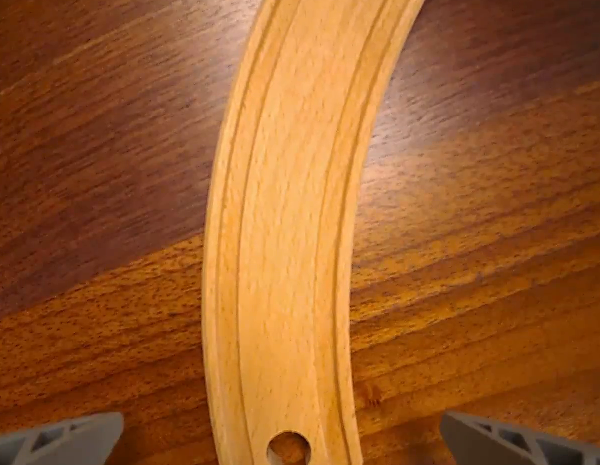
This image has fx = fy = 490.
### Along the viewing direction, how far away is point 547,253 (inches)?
5.8

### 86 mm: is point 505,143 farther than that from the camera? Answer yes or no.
yes

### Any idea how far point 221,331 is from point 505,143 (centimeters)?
10.1

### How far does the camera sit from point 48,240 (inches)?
5.4

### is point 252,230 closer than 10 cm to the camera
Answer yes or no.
no

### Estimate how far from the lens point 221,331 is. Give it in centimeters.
12.8

